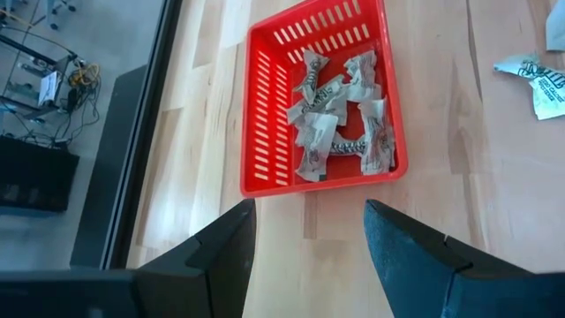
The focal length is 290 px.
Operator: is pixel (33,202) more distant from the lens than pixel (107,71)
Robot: no
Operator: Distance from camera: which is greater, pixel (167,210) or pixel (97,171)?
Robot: pixel (97,171)
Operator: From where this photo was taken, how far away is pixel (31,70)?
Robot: 274 cm
